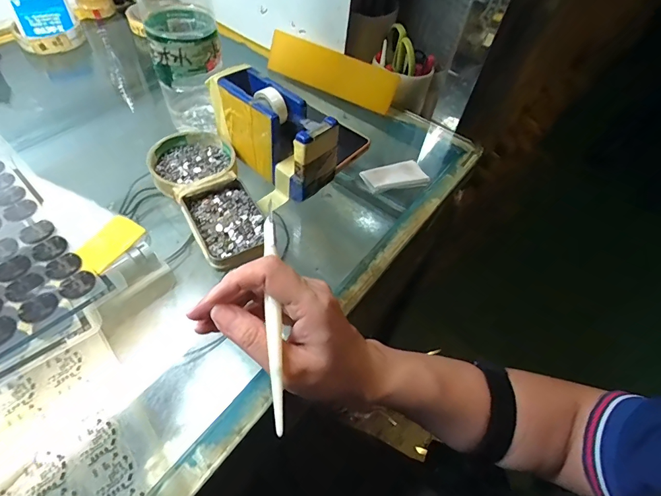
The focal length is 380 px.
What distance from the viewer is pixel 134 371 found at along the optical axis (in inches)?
10.42

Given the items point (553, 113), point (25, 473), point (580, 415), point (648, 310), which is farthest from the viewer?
point (648, 310)

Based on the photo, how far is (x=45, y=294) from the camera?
0.296 meters

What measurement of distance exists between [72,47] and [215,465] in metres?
0.584

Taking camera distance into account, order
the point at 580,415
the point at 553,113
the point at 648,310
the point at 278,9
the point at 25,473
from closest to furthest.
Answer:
the point at 25,473, the point at 580,415, the point at 278,9, the point at 553,113, the point at 648,310

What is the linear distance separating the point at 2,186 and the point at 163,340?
0.242 m

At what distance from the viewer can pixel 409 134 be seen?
50.3 centimetres

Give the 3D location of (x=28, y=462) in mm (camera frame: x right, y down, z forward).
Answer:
(-182, 129, 229)

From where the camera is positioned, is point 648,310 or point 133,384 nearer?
point 133,384

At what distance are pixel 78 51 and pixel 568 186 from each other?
3.309ft

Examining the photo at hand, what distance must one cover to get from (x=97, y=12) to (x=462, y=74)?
571mm

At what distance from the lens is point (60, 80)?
1.955 feet

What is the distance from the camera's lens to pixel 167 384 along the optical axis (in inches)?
10.37

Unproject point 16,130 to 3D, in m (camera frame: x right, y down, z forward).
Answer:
(-0.516, -0.194, 0.624)

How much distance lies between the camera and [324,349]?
0.766ft

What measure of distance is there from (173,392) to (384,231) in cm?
41.5

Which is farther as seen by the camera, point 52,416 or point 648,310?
point 648,310

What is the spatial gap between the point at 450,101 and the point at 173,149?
0.330m

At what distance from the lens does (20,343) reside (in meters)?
0.272

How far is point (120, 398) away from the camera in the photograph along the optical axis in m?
0.254

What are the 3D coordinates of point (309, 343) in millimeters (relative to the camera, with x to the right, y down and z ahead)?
(-13, 58, 233)

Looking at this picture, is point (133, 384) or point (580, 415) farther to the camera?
point (580, 415)

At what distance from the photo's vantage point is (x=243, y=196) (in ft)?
1.207
